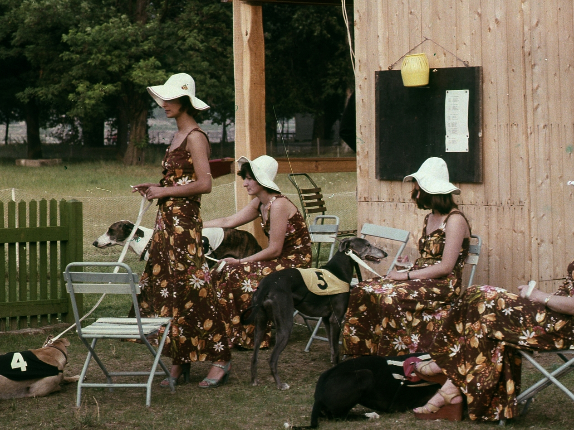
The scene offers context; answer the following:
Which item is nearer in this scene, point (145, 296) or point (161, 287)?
point (161, 287)

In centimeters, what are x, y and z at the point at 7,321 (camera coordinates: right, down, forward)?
(-253, 97, 717)

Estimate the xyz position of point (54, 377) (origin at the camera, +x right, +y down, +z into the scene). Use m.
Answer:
(-1.53, 1.07, 5.19)

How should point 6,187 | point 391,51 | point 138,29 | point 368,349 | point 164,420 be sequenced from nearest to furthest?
point 164,420, point 368,349, point 391,51, point 6,187, point 138,29

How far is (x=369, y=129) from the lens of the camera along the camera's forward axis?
282 inches

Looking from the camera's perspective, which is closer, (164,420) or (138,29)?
(164,420)

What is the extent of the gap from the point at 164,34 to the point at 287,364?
92.5ft

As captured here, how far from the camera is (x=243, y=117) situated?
8.54 meters

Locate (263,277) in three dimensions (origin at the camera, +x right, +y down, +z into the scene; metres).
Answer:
(-0.17, 0.47, 5.89)

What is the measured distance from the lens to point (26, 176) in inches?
1177

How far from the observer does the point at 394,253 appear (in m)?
7.11

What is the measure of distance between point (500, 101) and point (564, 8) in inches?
33.9

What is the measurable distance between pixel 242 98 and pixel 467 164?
3.01 m

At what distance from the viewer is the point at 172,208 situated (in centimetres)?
522

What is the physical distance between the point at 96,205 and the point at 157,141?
27.5 metres

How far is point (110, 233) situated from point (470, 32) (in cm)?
387

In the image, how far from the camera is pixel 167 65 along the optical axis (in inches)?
1281

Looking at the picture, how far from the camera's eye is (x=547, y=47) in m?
6.18

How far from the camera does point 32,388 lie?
201 inches

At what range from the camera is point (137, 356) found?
6343mm

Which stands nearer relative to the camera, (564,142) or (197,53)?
(564,142)

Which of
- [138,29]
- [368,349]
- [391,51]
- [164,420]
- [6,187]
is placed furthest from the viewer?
[138,29]

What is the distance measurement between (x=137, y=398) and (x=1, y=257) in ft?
8.90
